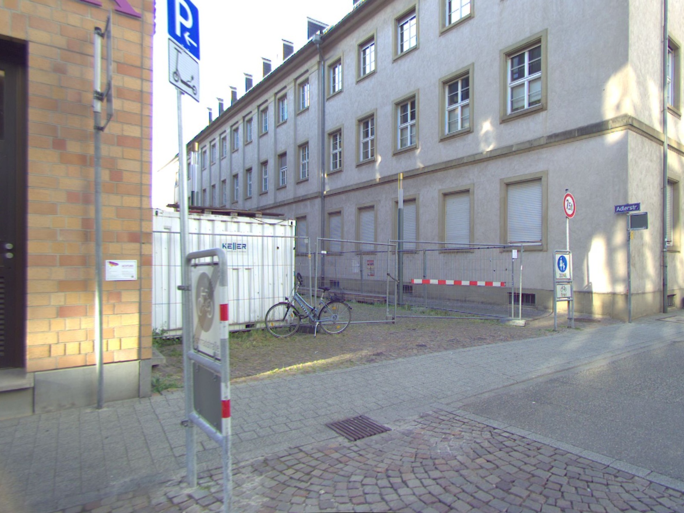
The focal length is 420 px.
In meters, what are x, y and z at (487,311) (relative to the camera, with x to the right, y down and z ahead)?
(4.36, 1.57, 12.39)

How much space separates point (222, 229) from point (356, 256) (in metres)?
8.95

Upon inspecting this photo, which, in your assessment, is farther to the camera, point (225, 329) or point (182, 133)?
point (225, 329)

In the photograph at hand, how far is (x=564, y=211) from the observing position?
10016mm

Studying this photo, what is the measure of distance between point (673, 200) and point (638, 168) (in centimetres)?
325

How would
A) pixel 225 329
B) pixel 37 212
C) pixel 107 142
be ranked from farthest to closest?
pixel 225 329 → pixel 107 142 → pixel 37 212

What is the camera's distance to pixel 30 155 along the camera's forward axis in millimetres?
4254

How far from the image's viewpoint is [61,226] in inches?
172

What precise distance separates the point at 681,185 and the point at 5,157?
17779 mm

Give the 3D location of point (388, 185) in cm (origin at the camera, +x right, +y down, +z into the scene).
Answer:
(212, -305, 1883)

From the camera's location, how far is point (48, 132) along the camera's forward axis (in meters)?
4.32

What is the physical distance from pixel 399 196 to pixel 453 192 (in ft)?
9.08

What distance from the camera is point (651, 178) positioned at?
1217cm

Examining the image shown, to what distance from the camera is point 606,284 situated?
445 inches

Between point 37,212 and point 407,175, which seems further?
point 407,175

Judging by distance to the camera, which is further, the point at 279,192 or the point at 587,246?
the point at 279,192

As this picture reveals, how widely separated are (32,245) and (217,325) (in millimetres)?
4549

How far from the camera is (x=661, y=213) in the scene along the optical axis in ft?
42.5

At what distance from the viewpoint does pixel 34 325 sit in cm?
425

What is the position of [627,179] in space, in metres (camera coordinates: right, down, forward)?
(7.68, -1.99, 11.05)

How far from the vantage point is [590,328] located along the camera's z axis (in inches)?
368

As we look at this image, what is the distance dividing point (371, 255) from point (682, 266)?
11860 mm

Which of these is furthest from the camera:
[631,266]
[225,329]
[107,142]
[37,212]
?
[631,266]
